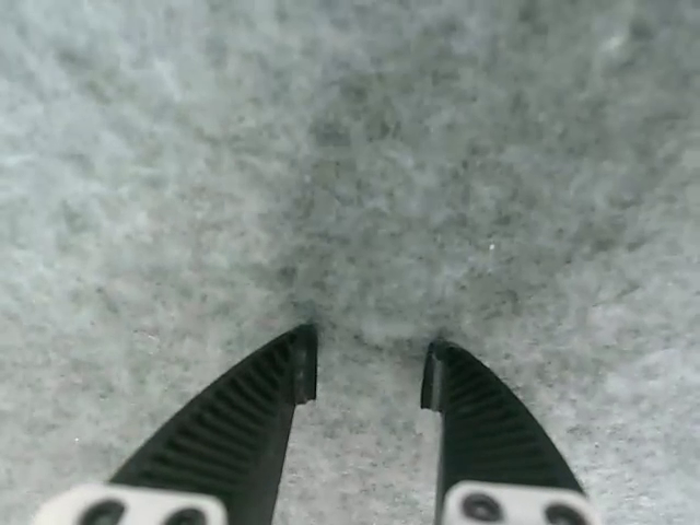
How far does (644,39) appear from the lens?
87 millimetres

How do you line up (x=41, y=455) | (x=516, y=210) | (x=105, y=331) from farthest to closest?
(x=41, y=455) → (x=105, y=331) → (x=516, y=210)

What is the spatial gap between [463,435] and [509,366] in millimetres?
49

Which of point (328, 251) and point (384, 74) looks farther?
point (328, 251)

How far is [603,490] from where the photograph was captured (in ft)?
0.53

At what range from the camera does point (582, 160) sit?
0.329ft

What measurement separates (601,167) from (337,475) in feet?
0.43

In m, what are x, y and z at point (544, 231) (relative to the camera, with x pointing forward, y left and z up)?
(0.110, -0.044, 0.006)

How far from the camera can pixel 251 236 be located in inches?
4.68

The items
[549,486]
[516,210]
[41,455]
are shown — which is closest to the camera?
[549,486]

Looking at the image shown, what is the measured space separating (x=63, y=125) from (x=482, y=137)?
8.8cm

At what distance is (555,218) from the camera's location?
0.11 meters

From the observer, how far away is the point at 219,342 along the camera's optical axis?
14.1cm

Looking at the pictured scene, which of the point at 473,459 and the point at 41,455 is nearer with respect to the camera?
the point at 473,459

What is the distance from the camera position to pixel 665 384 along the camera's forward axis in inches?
5.23

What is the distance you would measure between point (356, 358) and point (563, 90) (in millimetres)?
84

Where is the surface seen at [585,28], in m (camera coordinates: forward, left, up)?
(0.087, -0.042, 0.040)

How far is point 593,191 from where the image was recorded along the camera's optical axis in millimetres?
104

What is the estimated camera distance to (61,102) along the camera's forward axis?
4.06 inches

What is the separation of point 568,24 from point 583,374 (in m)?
0.09

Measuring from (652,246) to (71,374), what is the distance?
164mm

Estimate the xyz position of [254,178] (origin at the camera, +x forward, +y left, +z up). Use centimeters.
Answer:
(11.0, 2.0, 1.7)

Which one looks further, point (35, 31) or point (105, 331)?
point (105, 331)
